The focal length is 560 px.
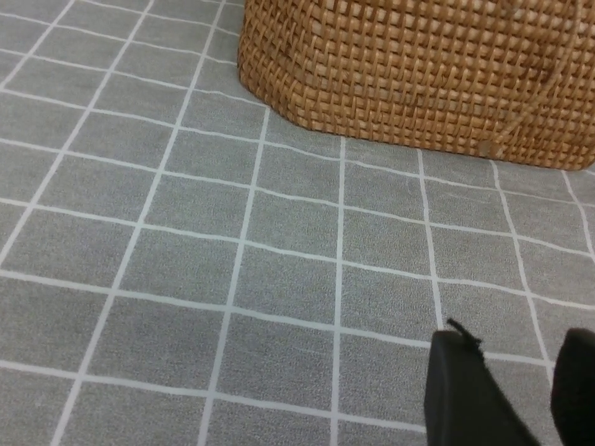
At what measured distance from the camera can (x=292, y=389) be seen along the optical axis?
215mm

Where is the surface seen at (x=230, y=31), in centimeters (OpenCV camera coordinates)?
(-4.7, -13.5, 39.7)

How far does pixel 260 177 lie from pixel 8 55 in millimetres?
166

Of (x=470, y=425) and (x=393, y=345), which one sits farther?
(x=393, y=345)

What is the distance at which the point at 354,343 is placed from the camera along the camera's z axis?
0.236 m

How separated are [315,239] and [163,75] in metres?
0.151

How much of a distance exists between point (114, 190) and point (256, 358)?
11.1 centimetres

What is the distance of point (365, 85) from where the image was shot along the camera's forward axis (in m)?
0.314

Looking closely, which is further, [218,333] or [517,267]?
[517,267]

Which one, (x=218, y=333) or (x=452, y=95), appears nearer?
(x=218, y=333)

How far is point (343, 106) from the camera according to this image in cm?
32.2

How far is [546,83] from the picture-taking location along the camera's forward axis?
0.310m

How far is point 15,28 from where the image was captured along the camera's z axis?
347mm

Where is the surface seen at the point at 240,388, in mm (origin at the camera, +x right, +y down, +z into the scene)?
(-22, 63, 211)

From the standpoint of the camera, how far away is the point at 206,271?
24.7cm

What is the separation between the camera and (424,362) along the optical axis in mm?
236

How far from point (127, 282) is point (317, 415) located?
3.73 inches

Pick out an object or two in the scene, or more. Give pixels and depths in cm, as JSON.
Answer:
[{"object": "basket", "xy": [454, 75], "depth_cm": 30.9}]
